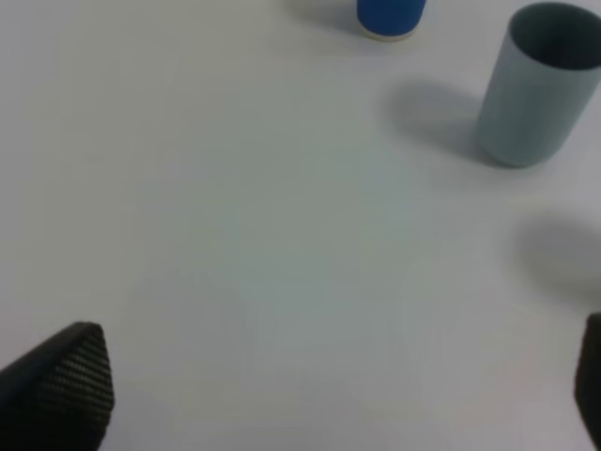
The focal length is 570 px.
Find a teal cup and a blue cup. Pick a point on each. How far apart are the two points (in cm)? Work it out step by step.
Teal cup: pixel (540, 85), depth ~ 32.9 cm
Blue cup: pixel (390, 17), depth ~ 44.1 cm
Offset in the image plane ~ 10.6 cm
Depth offset = 44.1 - 32.9 = 11.2 cm
Straight-line distance = sqrt(offset in the image plane**2 + depth offset**2) = sqrt(10.6**2 + 11.2**2) = 15.4 cm
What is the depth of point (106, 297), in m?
0.335
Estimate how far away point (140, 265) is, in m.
0.349
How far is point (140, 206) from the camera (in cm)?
37.6
